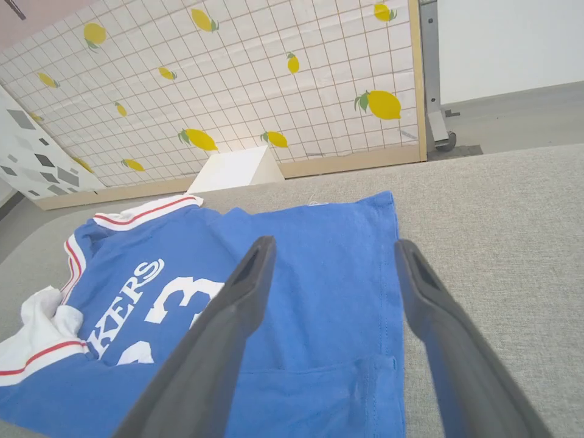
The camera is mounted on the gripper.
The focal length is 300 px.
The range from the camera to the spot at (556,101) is 80.4cm.
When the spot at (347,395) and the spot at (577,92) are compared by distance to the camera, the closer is the spot at (347,395).
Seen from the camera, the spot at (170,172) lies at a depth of 118.3cm.
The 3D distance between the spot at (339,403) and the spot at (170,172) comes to 114.0cm.
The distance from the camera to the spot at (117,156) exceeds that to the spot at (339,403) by 98.3cm.
